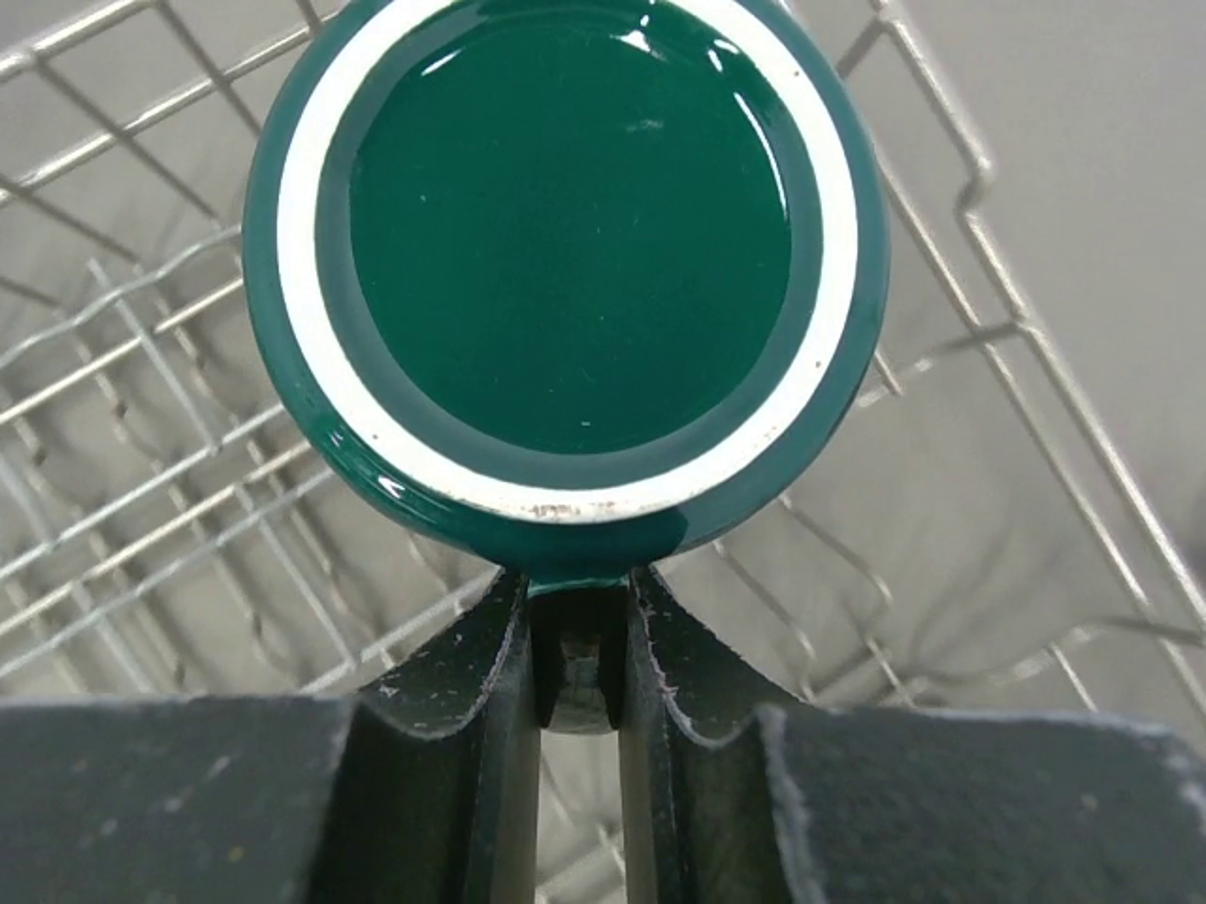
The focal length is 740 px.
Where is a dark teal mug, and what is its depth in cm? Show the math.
Position in the image: (568, 240)
Opposite edges: (247, 291), (884, 291)
Apparent size = 884 - 247 = 637 px
Physical size ≈ 8.0 cm
Distance from the camera = focal length * physical size / apparent size = 740 * 8.0 / 637 = 9.3 cm
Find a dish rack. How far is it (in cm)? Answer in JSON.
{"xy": [969, 554], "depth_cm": 27.1}
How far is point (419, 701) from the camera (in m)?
0.073
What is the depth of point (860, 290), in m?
0.095
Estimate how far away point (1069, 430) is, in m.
0.278
